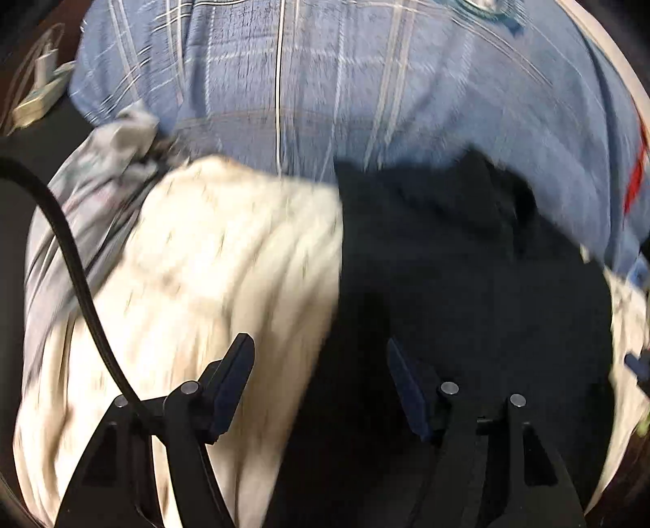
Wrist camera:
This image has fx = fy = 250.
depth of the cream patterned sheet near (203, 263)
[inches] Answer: about 7.9 inches
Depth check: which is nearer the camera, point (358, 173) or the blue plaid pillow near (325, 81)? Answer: the blue plaid pillow near (325, 81)
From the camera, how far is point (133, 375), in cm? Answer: about 13.0 centimeters
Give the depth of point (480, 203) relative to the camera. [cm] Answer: about 20.5 centimeters
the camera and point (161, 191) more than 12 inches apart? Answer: no
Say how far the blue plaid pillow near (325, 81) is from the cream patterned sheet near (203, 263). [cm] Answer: about 19.1 centimeters
